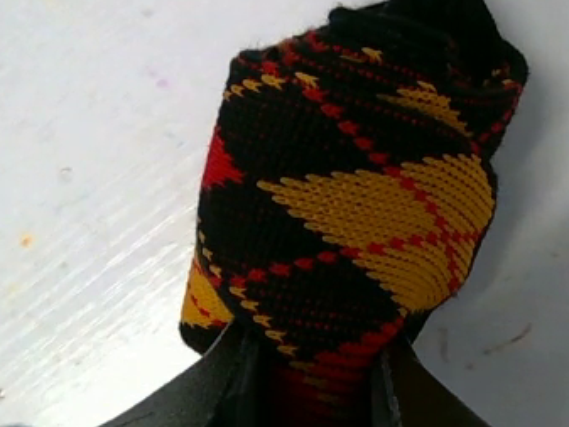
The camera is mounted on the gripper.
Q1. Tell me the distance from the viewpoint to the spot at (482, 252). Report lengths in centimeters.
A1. 16.2 centimeters.

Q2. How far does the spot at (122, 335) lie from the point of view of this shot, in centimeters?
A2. 18.3 centimeters.

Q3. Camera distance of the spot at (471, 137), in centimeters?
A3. 12.5 centimeters.

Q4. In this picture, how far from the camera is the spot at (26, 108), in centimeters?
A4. 19.7 centimeters.

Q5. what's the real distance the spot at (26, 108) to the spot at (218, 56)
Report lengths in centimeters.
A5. 5.8 centimeters.

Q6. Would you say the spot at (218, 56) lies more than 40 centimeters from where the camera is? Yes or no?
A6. No.

